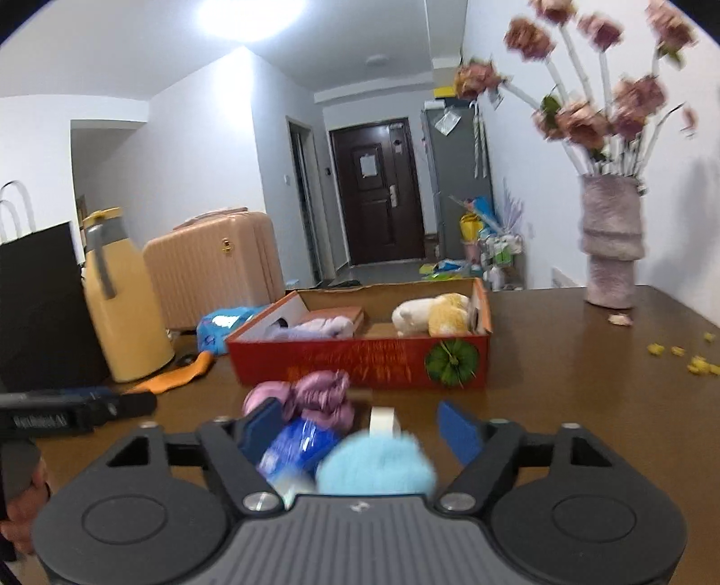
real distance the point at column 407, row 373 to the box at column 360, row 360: 5 centimeters.
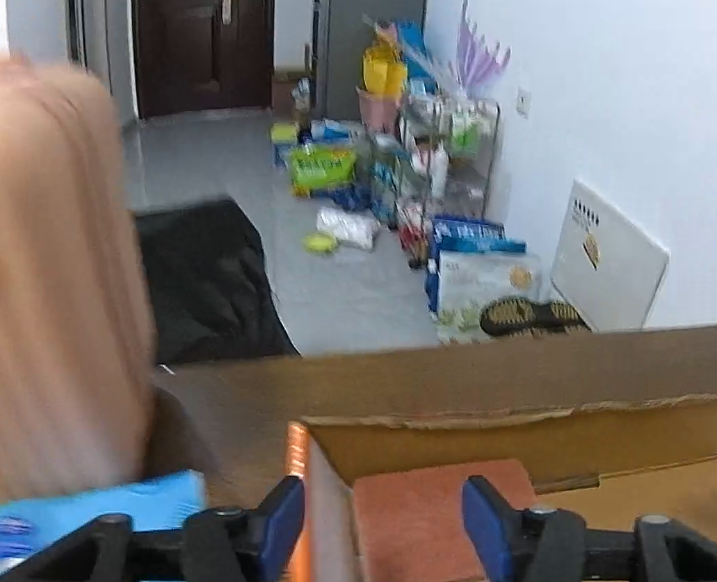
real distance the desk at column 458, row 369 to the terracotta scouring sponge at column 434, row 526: 17 centimeters.
